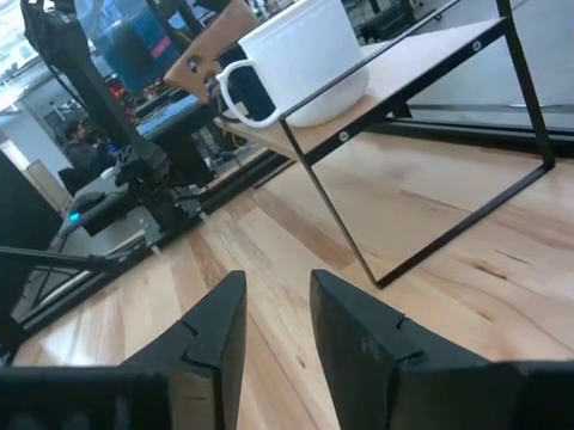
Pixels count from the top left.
Question: To get my fingers lined up with the white mug, which way and how far do I move sideways? Roughly is fine. Answer in a sentence.
Answer: I need to move sideways to line up with the white mug, and the move is 4 centimeters to the right.

Question: If I want the jaws centered on the white mug vertically in the wrist view, how far up or down do I go? Roughly is fine. Answer in a sentence.
Answer: The up/down offset of the white mug from the tool axis, in the gripper's frame, is 7 centimeters up.

Question: Along the gripper's forward direction, how far do the fingertips have left to the white mug? Roughly is fine. Answer in a sentence.
Answer: Ignoring sideways offset, the white mug is ahead of the fingertips along the tool axis by 22 centimeters.

